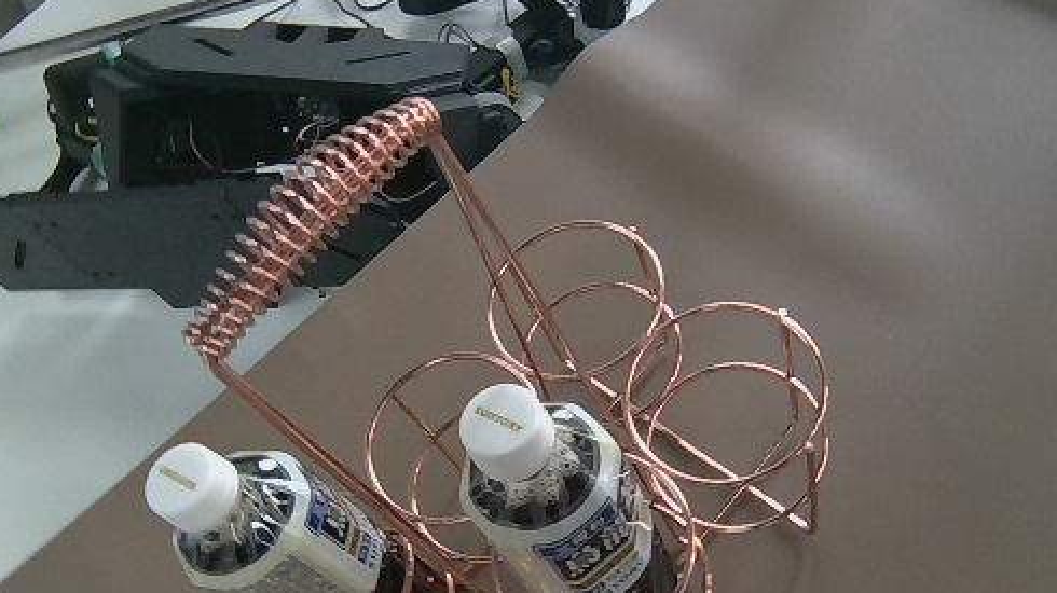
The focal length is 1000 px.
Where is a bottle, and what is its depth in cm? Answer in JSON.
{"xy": [548, 488], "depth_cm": 35.1}
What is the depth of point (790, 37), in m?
0.64
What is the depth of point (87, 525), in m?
0.64
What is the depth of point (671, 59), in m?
0.67
